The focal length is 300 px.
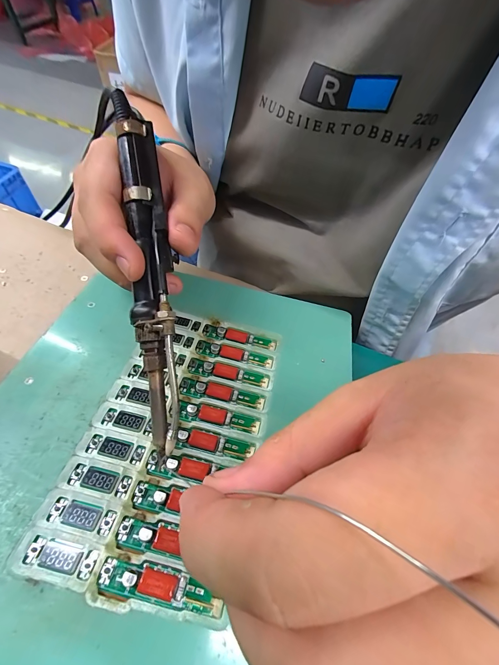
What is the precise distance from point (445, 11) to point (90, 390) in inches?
10.50

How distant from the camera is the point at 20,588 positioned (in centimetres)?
12.9

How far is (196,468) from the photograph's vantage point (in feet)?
0.553

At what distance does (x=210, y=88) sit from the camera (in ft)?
0.694

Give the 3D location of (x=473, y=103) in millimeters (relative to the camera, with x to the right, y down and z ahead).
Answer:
(106, -109, 144)

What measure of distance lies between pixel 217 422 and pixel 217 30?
0.246 m

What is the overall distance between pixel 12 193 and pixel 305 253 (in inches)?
45.38

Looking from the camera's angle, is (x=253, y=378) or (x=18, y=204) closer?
(x=253, y=378)

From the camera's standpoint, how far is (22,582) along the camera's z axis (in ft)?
0.428

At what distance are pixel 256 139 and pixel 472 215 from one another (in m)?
0.153

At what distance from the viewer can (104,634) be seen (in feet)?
0.405

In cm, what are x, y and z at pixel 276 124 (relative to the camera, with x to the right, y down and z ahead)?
(1.8, -14.3, 20.9)

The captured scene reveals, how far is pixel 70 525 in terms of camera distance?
0.479 feet

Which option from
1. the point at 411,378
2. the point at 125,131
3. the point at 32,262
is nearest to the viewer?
the point at 411,378

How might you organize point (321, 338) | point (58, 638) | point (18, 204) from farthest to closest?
point (18, 204)
point (321, 338)
point (58, 638)

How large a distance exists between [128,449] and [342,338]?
172mm

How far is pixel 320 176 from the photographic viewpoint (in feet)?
0.733

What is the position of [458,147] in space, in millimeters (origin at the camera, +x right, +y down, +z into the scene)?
(106, -94, 154)

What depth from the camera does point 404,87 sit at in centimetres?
16.6

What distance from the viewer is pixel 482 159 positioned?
15.1cm

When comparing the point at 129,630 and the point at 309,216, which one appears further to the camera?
the point at 309,216

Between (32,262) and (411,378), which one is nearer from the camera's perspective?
(411,378)

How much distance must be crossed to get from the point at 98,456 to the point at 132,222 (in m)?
0.131
